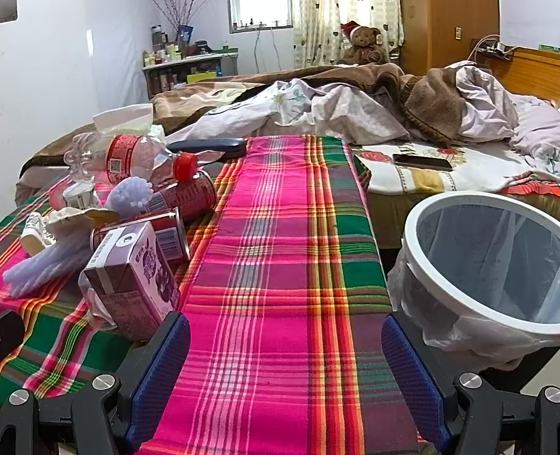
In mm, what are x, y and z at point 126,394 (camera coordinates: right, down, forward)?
(-39, 42, 66)

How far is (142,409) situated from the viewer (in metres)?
0.067

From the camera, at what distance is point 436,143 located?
0.906 metres

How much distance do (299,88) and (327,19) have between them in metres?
1.928

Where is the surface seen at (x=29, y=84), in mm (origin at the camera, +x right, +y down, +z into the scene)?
(-1311, -764, 1163)

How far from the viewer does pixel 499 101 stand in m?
0.877

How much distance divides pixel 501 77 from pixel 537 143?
1071mm

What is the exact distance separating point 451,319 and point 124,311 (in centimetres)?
24.0

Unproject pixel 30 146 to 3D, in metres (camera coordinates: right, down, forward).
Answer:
(-1.300, -0.433, 1.259)

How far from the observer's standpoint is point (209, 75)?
227.7cm

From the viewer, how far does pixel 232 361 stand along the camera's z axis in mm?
193

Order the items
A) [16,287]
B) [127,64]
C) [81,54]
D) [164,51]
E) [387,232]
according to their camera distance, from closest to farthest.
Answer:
1. [16,287]
2. [387,232]
3. [81,54]
4. [127,64]
5. [164,51]

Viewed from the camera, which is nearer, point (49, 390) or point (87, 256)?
point (49, 390)

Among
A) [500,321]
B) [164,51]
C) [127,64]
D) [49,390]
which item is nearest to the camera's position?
[49,390]

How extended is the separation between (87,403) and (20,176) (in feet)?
3.423

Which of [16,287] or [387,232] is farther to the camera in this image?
[387,232]

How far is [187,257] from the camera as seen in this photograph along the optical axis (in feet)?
0.906

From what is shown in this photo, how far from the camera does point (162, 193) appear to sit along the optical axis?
12.40 inches

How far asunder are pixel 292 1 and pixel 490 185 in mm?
2440

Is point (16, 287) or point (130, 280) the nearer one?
point (130, 280)

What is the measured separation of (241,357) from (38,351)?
0.172 meters

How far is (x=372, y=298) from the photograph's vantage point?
0.234m

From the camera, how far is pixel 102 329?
0.705 ft
